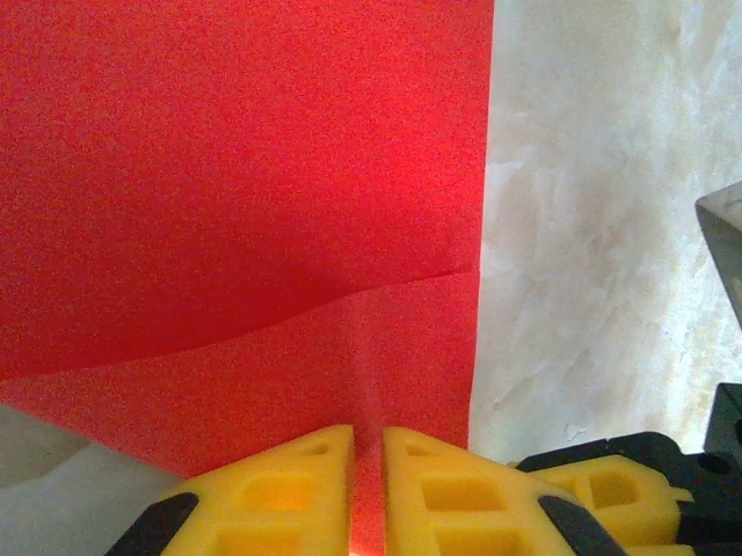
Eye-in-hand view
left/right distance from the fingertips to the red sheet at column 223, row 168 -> 2.3 cm left.
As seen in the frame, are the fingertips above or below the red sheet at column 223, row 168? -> Below.
